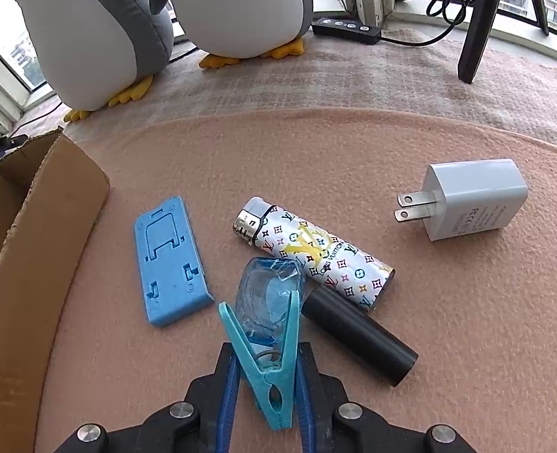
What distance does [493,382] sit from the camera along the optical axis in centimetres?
9.7

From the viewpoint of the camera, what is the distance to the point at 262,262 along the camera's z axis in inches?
5.32

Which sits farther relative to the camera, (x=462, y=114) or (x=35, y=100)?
(x=35, y=100)

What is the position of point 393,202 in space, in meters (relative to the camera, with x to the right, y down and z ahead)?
(0.060, -0.014, 0.152)

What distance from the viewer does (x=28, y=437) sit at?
0.117m

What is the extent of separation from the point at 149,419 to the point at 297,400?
0.048 meters

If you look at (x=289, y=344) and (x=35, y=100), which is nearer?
(x=289, y=344)

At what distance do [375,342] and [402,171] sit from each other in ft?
0.321

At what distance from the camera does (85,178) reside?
0.186 m

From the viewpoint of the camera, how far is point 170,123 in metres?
0.236

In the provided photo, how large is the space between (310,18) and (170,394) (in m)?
0.307

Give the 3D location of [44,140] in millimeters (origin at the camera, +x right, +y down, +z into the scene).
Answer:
(-175, -74, 178)

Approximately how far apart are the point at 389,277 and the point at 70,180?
0.656 feet

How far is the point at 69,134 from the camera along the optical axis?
0.309 metres

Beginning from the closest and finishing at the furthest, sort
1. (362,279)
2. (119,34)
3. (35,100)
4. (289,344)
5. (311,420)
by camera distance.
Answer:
(311,420) → (289,344) → (362,279) → (119,34) → (35,100)

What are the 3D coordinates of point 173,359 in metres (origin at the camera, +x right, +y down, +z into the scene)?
(-0.053, 0.065, 0.137)

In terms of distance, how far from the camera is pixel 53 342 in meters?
0.158

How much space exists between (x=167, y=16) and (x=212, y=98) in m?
0.152

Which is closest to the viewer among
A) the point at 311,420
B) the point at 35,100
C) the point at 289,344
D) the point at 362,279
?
the point at 311,420

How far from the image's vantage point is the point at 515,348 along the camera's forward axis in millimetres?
101

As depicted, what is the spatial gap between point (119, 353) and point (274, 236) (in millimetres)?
108

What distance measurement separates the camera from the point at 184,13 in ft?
0.738

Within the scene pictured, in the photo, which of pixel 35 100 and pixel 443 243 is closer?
pixel 443 243
